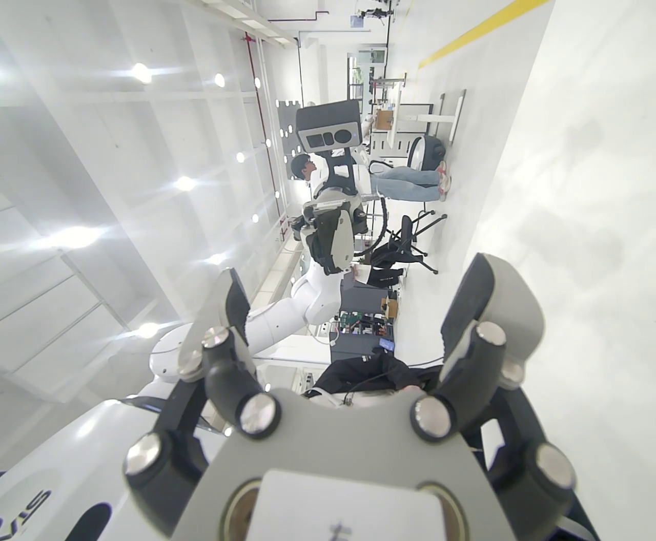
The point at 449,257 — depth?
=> 8 ft
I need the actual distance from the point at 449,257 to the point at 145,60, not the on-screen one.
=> 14 ft
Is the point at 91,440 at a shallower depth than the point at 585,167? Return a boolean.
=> false
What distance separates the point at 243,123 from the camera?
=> 15 ft
